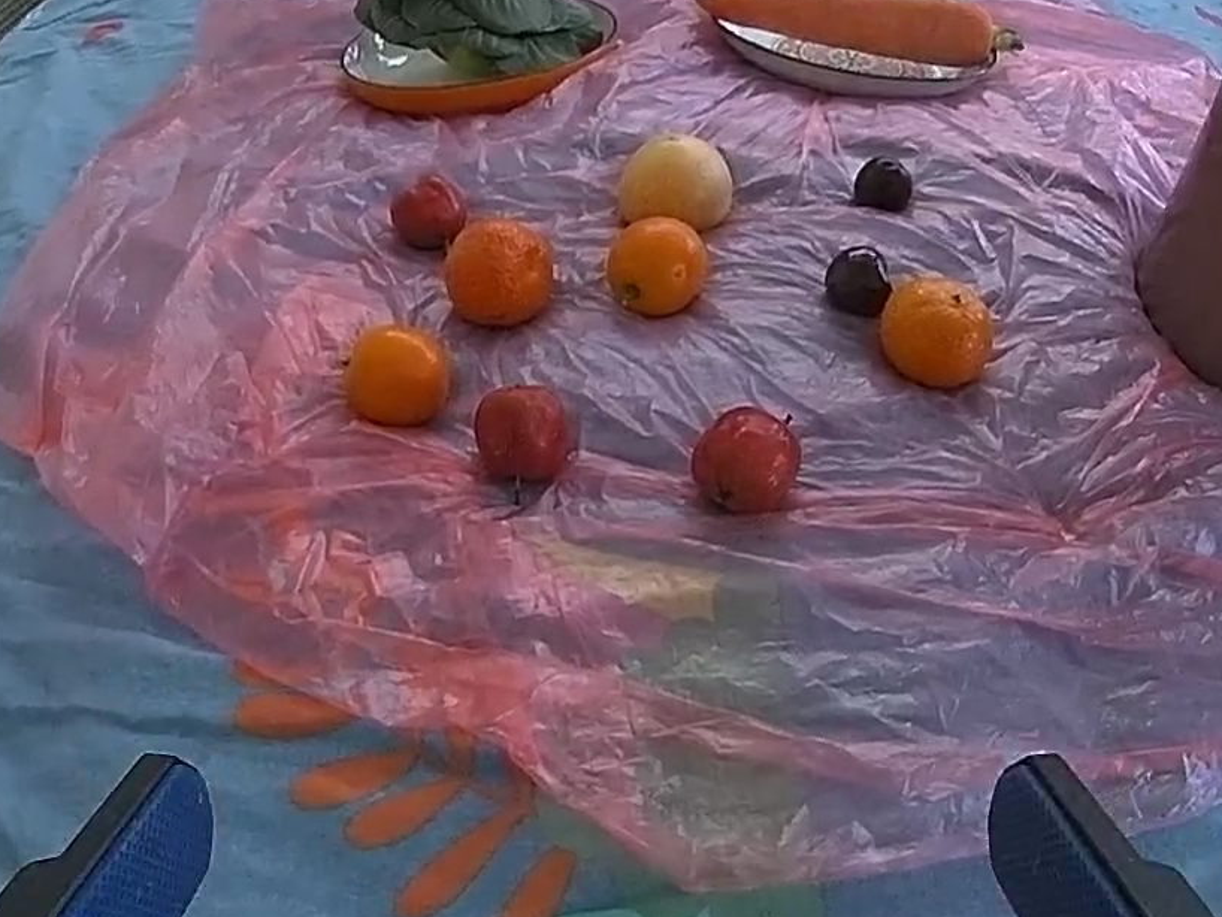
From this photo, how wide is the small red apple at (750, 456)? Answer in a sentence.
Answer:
The small red apple at (750, 456) is approximately 3 cm in width.
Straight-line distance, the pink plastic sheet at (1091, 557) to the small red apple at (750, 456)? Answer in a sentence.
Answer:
The Euclidean distance from the pink plastic sheet at (1091, 557) to the small red apple at (750, 456) measures 12 cm.
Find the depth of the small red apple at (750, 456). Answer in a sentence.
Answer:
Seen from the camera, the small red apple at (750, 456) lies at a depth of 29 cm.
